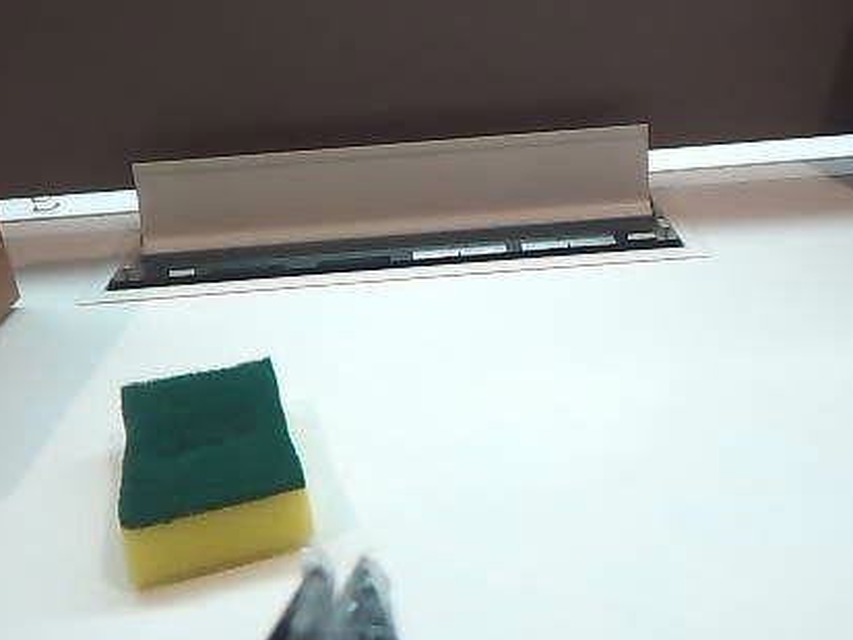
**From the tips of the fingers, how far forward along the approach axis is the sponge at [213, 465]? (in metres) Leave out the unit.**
0.203

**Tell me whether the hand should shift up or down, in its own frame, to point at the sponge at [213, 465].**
down

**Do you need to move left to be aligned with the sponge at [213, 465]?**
Yes.

